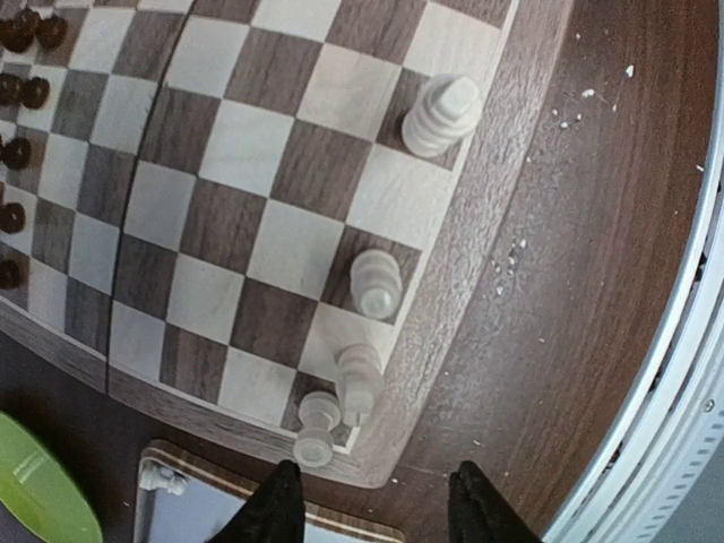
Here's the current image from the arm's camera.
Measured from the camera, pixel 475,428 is 7 inches away.
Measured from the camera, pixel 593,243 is 6 inches away.
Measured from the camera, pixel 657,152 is 6 inches away.
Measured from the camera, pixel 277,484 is 3 inches away.
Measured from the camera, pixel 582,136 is 6 inches away.
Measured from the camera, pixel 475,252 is 5 inches away.
